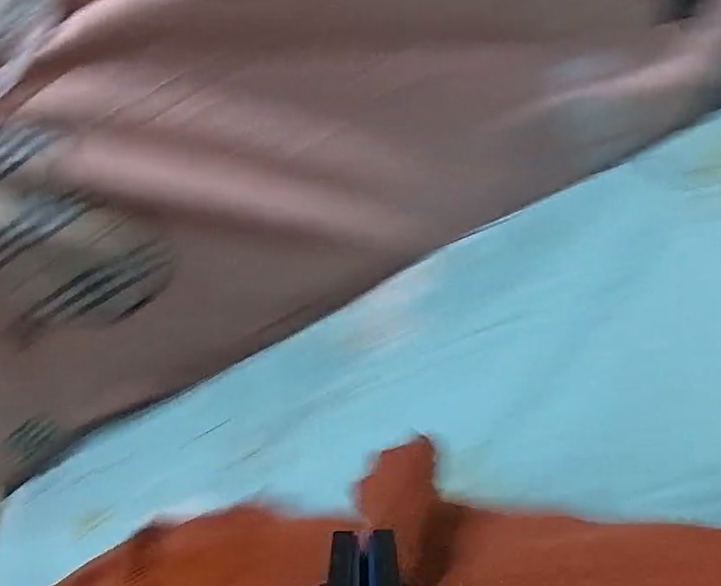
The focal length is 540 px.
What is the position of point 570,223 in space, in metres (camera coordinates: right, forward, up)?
(0.120, 0.293, 0.044)

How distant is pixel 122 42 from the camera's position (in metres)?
0.32

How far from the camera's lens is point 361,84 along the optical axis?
12.53 inches

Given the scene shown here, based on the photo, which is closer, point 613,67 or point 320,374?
point 613,67

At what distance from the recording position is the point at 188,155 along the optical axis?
1.123 ft

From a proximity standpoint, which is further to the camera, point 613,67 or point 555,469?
point 613,67

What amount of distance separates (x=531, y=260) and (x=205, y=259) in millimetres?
223

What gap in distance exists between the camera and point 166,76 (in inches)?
13.03

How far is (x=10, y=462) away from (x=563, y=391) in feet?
2.21

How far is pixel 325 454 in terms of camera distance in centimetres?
31.1

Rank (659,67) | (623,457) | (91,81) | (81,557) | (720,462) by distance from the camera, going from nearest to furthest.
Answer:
(720,462) < (623,457) < (659,67) < (91,81) < (81,557)

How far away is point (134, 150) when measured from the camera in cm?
34.1

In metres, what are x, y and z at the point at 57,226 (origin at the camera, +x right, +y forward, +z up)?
(-0.228, 0.362, 0.061)

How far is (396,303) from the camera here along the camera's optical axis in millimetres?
344

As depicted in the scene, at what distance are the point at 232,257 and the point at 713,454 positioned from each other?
319 millimetres

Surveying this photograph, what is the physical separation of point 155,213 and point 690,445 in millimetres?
346

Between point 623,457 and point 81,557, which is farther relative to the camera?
point 81,557

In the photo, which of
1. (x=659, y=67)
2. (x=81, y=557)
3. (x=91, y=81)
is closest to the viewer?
(x=659, y=67)

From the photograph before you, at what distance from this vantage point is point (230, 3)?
296 millimetres

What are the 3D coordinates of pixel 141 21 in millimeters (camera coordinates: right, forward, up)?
(-143, 310, 192)

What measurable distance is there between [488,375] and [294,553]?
0.14 m

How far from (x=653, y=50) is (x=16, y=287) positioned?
499mm

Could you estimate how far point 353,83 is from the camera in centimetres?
31.8
